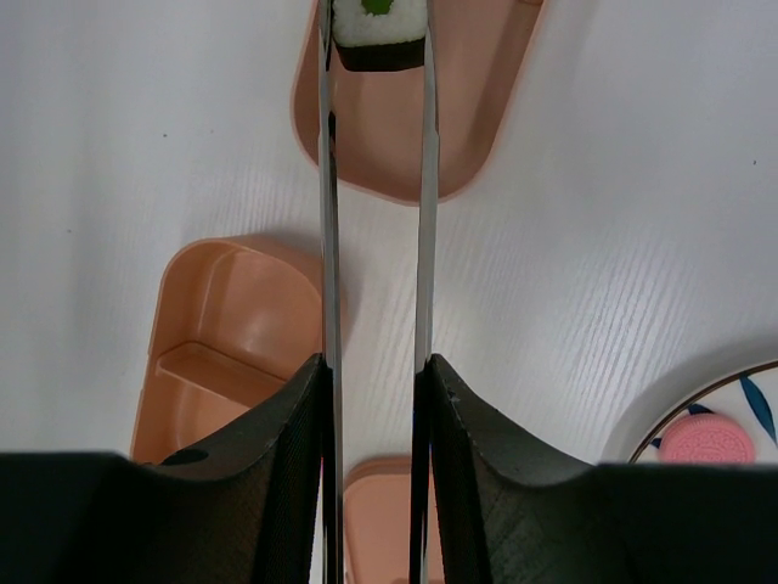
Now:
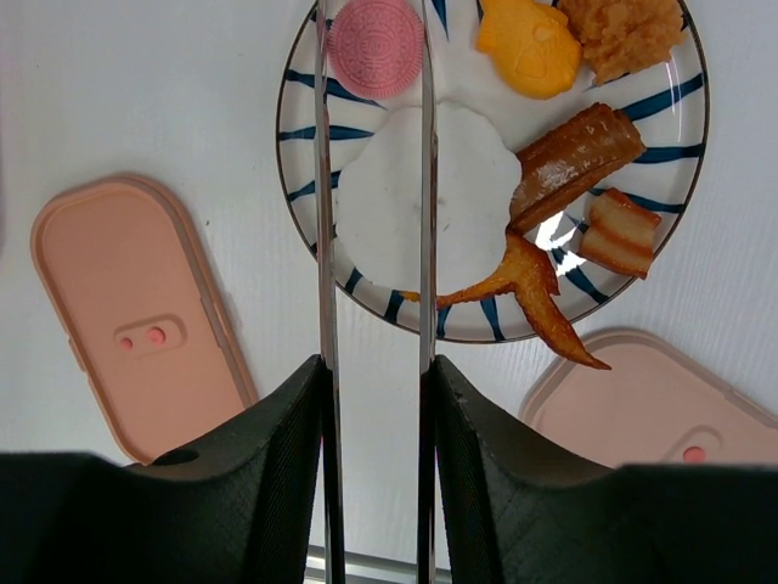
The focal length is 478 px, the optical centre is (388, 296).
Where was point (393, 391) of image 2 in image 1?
out of view
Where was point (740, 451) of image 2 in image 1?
out of view
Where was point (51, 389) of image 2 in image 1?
out of view
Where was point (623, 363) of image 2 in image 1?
out of view
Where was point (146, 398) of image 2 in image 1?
out of view
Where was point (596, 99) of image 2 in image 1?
out of view
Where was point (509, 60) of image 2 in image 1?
out of view
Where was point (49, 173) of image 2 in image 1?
[366, 439]
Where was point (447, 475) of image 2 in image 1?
on the gripper
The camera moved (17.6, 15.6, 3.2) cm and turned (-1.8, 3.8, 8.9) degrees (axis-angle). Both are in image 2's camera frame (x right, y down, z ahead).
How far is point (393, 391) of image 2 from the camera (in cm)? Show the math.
In image 1: out of view, so can't triangulate
Depth ≈ 28.6 cm
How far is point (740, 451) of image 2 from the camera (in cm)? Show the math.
In image 1: out of view, so can't triangulate
Depth ≈ 26.8 cm
